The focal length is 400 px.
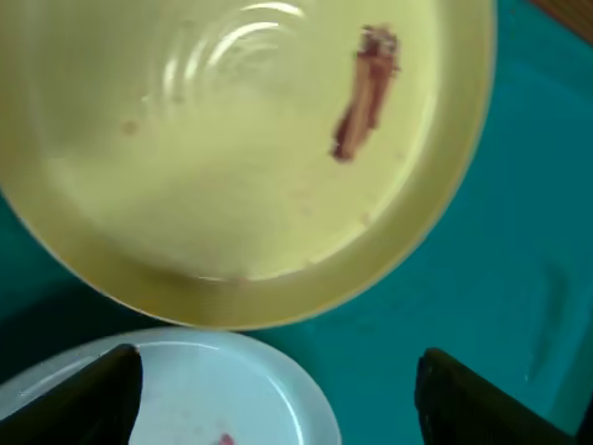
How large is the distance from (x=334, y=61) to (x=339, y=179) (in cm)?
4.9

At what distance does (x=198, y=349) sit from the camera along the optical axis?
0.544 feet

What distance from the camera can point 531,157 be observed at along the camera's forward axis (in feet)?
0.79

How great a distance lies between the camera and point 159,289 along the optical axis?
15.3cm

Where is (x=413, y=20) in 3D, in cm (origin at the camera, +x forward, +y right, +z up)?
(16.4, 4.7, 8.2)

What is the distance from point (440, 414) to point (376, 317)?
13.5 cm

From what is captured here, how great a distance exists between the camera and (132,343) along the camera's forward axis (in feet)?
0.49

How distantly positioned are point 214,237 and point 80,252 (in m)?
0.05

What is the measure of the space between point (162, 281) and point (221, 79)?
8.0 cm

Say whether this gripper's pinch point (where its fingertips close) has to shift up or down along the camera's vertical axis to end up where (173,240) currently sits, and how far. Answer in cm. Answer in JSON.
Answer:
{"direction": "up", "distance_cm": 2.7}

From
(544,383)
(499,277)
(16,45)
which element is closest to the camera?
(16,45)

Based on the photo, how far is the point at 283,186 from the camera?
0.559 ft

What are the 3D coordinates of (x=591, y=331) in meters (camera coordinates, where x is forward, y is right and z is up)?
(0.309, 0.222, -0.083)

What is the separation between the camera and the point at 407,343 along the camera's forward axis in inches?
9.20

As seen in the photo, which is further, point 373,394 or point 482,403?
point 373,394

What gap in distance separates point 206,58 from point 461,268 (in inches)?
7.15

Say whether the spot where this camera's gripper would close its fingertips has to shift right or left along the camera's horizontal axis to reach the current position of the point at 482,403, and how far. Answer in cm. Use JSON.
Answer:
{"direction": "right", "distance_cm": 3.7}

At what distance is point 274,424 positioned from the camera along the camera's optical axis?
0.20 metres

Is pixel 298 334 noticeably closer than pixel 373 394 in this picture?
Yes

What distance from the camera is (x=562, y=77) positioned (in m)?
0.23

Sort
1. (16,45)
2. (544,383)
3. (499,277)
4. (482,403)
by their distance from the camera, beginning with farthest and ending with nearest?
(544,383), (499,277), (16,45), (482,403)

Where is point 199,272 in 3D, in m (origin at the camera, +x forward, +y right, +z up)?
(0.166, -0.041, -0.021)

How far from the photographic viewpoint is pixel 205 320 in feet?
0.52

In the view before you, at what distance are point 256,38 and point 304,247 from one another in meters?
0.09

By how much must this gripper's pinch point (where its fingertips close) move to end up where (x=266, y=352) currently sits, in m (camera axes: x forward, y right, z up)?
(0.082, -0.008, -0.024)

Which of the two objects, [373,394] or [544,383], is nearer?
[373,394]

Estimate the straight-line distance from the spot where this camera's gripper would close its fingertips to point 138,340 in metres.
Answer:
0.08
